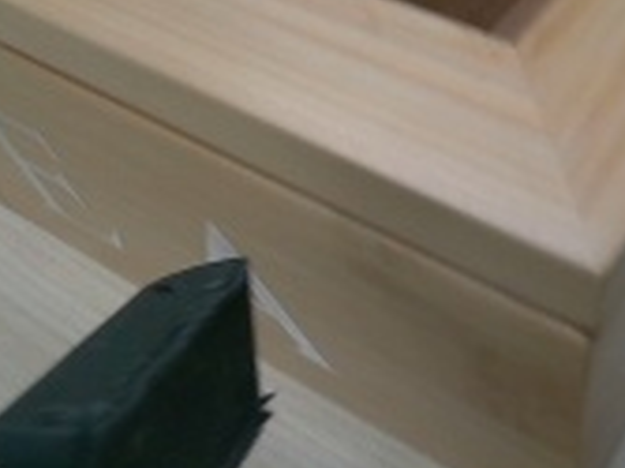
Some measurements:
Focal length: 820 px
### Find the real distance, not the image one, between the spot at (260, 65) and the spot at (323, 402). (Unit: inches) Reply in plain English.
Taking depth into account, the spot at (260, 65) and the spot at (323, 402) are 3.4in apart.

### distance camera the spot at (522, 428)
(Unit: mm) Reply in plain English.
The z-distance from the camera to the spot at (522, 428) is 115mm.

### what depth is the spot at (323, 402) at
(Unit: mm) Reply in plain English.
Seen from the camera, the spot at (323, 402) lies at a depth of 170mm.

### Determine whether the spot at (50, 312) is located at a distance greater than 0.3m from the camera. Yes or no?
no

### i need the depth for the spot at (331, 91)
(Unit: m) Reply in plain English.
The range from the camera to the spot at (331, 91) is 0.097m.

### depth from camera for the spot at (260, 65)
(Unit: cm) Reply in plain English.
The distance between the lens and the spot at (260, 65) is 10.2cm.

